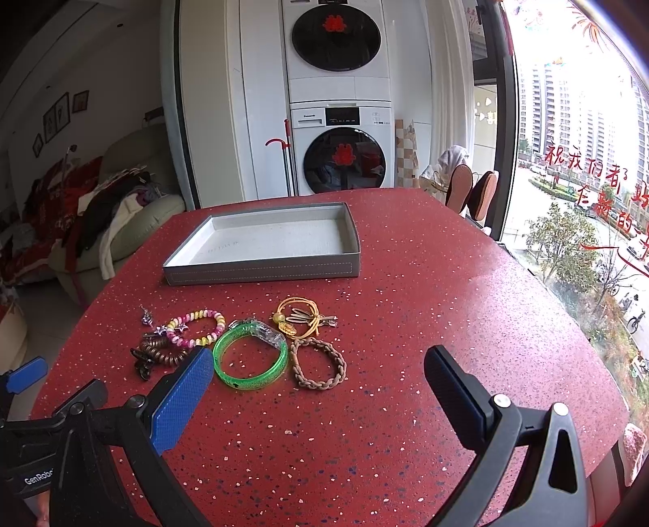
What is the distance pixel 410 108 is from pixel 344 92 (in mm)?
488

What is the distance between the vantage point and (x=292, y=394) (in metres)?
0.196

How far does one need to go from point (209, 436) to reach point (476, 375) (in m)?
0.242

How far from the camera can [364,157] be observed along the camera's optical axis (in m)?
1.343

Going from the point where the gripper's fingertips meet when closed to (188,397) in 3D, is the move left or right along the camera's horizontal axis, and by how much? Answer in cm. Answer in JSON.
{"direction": "left", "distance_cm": 5.1}

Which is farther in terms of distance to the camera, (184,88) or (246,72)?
(246,72)

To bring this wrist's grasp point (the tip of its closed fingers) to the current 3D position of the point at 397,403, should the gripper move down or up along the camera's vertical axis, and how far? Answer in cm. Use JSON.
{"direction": "down", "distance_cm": 6.8}

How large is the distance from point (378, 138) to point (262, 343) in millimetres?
1422

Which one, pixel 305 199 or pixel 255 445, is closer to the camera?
pixel 255 445

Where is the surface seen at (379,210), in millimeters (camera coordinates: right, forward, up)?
(139, 537, 149)

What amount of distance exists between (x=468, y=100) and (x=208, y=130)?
52.53 inches

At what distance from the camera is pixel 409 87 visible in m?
1.197

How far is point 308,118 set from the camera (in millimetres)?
1220

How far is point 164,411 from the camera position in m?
0.061

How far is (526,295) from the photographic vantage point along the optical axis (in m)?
0.261

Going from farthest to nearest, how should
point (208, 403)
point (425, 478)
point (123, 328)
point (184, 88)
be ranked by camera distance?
point (184, 88)
point (123, 328)
point (208, 403)
point (425, 478)

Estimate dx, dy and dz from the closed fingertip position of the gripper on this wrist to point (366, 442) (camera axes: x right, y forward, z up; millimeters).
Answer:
(35, 26, -88)

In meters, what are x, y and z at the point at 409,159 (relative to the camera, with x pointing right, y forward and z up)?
(0.586, 1.399, 0.749)

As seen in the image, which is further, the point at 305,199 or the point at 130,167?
the point at 130,167

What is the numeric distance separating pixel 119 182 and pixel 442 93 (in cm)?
183.7

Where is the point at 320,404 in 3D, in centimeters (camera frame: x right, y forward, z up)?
(0.2, 18.7, -10.5)

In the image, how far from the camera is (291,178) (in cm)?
124.6

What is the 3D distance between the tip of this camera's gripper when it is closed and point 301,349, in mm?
115

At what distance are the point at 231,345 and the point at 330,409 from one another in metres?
0.124

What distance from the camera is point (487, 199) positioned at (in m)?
0.901

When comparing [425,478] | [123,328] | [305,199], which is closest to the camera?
[425,478]

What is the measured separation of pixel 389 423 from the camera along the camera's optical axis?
16.6cm
